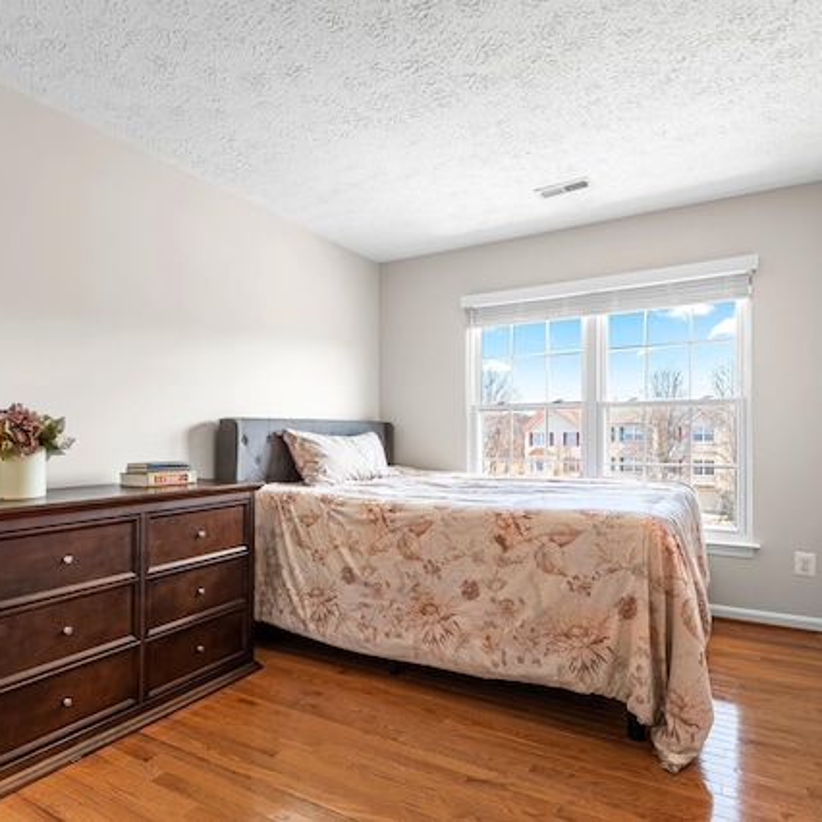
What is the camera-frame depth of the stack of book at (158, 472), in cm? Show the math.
Opposite edges: (120, 475), (196, 472)
Actual span across the line of sight ≈ 31.9 cm
Apparent span = √((196 − 120)² + (475 − 472)²) = 76 px
Focal length ≈ 590 px
Depth = focal length × actual span / apparent span = 590 × 31.9 / 76 = 247.6 cm
